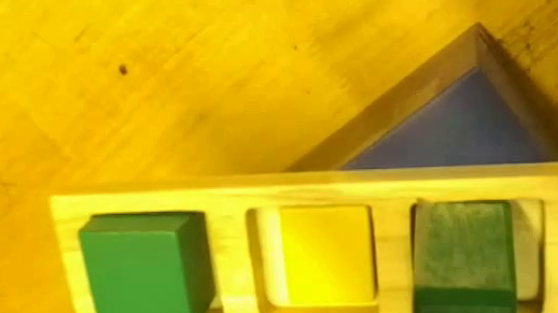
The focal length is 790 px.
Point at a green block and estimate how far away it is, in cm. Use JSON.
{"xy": [147, 274], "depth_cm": 22.7}
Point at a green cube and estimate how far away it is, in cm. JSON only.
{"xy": [465, 289], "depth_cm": 20.0}
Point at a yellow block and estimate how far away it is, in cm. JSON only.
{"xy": [330, 254], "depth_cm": 23.1}
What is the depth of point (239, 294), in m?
0.24
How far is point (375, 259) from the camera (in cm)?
22.8
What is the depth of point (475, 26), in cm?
33.2
